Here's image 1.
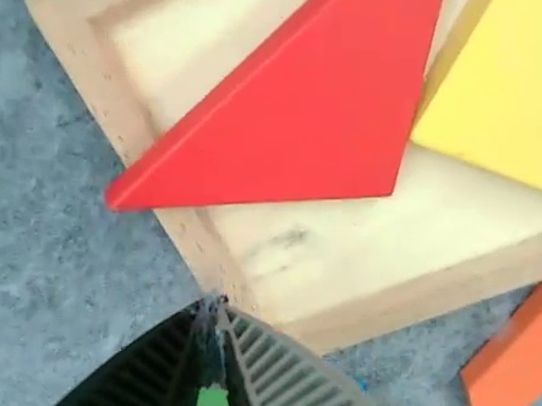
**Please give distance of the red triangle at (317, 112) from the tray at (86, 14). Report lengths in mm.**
51

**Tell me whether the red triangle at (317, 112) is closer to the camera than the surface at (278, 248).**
Yep

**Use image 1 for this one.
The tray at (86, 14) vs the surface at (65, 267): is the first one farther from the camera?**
Nope

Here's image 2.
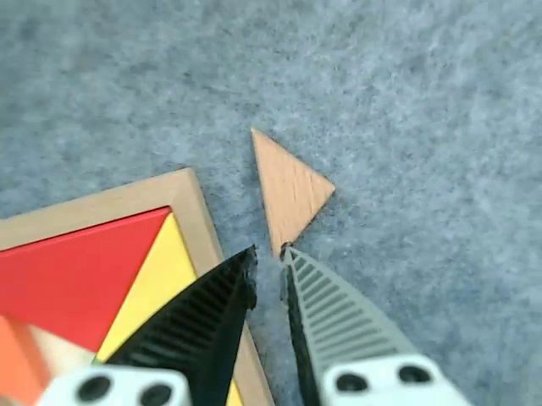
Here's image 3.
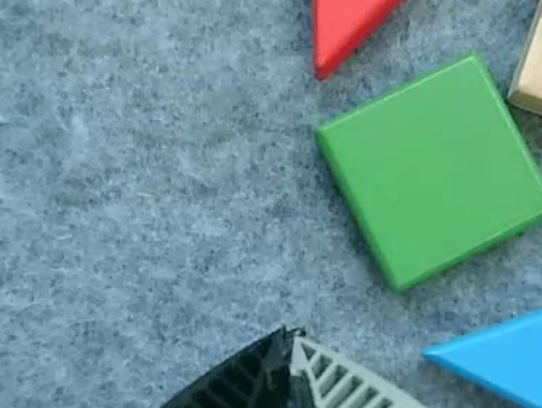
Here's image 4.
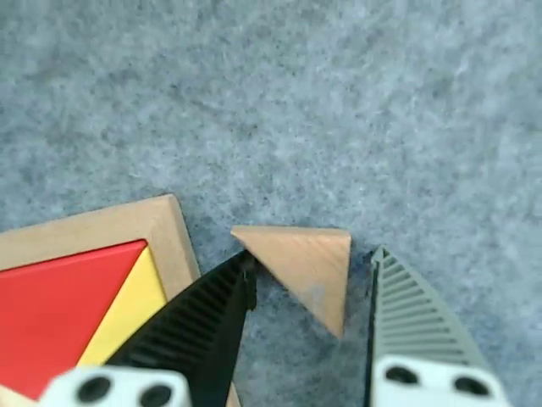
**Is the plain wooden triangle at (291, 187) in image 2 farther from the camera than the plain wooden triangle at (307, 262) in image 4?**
Yep

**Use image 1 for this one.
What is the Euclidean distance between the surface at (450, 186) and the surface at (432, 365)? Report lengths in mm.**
72

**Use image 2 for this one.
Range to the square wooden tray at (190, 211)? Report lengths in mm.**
133

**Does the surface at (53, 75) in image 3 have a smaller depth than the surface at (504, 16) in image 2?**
Nope

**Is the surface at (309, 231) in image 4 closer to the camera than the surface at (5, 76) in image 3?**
Yep

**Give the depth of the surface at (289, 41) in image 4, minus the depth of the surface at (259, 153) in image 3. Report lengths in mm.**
-34

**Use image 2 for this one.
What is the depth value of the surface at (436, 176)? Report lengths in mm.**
135

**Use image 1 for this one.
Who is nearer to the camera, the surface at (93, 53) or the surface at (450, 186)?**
surface at (93, 53)

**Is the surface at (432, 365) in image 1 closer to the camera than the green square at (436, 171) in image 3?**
Nope

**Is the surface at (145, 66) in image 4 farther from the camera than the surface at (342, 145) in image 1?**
Nope

